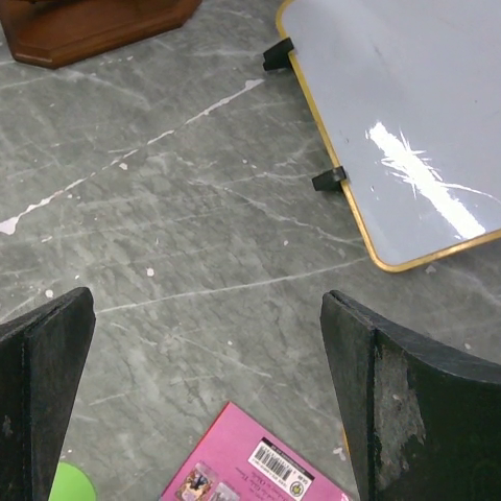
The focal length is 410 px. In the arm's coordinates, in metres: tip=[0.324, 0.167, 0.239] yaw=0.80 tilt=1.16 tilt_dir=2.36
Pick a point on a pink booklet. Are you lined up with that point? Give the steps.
Pink booklet: at (239, 463)
Where the gripper would land if it went straight down: (214, 335)
Gap right in the picture ≈ 0.021 m
Gap up in the picture ≈ -0.105 m
Picture right, in the arm's axes = (cos(yaw), sin(yaw)) = (cos(0.80), sin(0.80)) = (0.697, 0.717)
Picture up, in the arm's axes = (-sin(yaw), cos(yaw)) = (-0.717, 0.697)
Move = gap right · picture right + gap up · picture up = 0.021 · (0.697, 0.717) + (-0.105) · (-0.717, 0.697) = (0.090, -0.058) m
New position = tip + move = (0.324, 0.167) + (0.090, -0.058) = (0.414, 0.109) m
Distance to move = √(0.090² + (-0.058)²) = 0.107 m
Lined up (within 0.02 m)? 0.107 ≥ 0.02, so no
